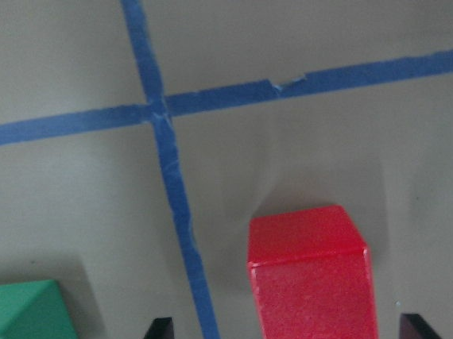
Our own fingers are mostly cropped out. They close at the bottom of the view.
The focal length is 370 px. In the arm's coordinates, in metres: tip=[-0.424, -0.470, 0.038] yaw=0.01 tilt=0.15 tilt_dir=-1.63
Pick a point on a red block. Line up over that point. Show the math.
Red block: at (308, 256)
Where the gripper would land: (283, 324)
Gap right in the image ≈ 0.010 m
Gap up in the image ≈ 0.034 m
Image right, in the arm's axes = (cos(yaw), sin(yaw)) = (cos(0.01), sin(0.01)) = (1.000, 0.010)
Image up, in the arm's axes = (-sin(yaw), cos(yaw)) = (-0.010, 1.000)
Move = gap right · image right + gap up · image up = 0.010 · (1.000, 0.010) + 0.034 · (-0.010, 1.000) = (0.010, 0.034) m
Target = tip + move = (-0.424, -0.470) + (0.010, 0.034) = (-0.414, -0.436) m
Distance to move = √(0.010² + 0.034²) = 0.035 m
Lined up before the move (within 0.02 m)? 0.035 ≥ 0.02, so no
